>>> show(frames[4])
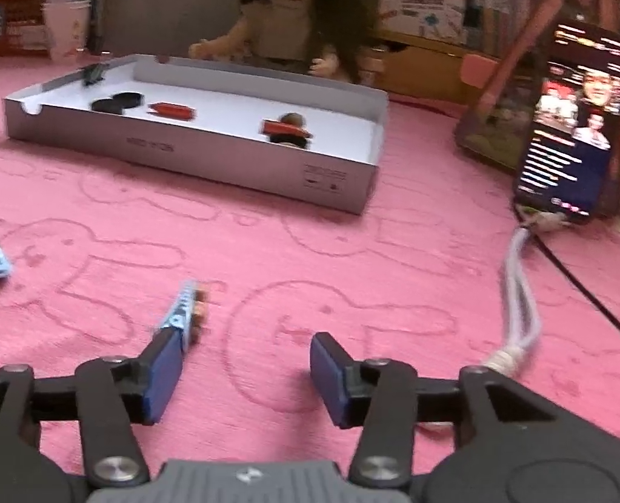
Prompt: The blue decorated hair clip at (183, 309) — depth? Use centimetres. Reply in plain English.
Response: Somewhere near 17.7 centimeters.

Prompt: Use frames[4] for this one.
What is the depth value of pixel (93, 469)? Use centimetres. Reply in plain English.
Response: I'd estimate 5.4 centimeters.

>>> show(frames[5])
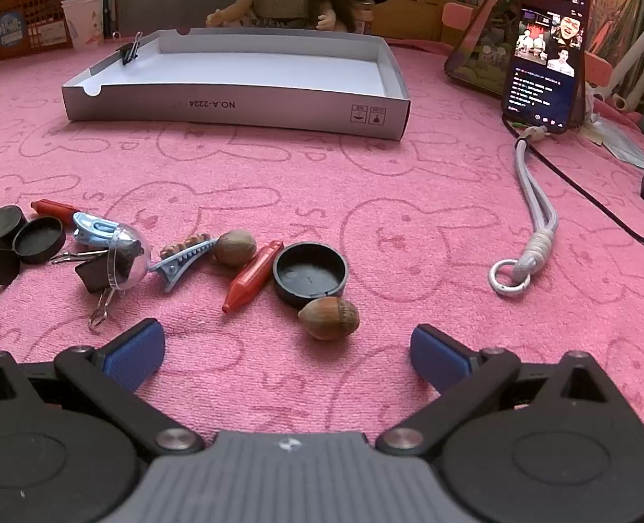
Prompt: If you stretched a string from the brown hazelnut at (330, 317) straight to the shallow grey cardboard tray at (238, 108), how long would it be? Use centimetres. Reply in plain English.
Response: They're about 20.0 centimeters apart.

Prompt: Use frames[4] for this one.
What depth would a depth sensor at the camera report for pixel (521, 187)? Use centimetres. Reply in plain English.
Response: Roughly 35.4 centimeters.

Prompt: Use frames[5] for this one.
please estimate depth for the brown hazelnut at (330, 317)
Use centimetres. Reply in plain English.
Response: 15.2 centimeters from the camera.

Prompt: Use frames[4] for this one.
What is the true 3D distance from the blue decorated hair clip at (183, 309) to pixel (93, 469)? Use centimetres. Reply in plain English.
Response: About 12.5 centimeters.

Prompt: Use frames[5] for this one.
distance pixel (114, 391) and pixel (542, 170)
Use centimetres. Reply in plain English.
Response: Around 33.8 centimeters.

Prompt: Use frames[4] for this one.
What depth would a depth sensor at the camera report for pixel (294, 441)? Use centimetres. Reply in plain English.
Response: The depth is 14.8 centimeters.

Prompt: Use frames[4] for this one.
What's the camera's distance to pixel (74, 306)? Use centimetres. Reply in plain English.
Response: Estimated at 18.0 centimeters.

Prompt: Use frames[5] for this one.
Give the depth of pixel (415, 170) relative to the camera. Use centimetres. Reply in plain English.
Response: Roughly 26.6 centimeters from the viewpoint.

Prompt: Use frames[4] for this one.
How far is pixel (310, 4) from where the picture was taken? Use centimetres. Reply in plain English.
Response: 48.9 centimeters or so.

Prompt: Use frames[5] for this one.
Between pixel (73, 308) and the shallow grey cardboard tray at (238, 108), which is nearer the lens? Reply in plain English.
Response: Going with pixel (73, 308).

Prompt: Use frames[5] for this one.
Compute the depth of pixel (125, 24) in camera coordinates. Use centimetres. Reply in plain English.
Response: 51.7 centimeters from the camera.

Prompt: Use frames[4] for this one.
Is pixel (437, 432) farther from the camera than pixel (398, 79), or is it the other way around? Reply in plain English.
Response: Farther: pixel (398, 79)

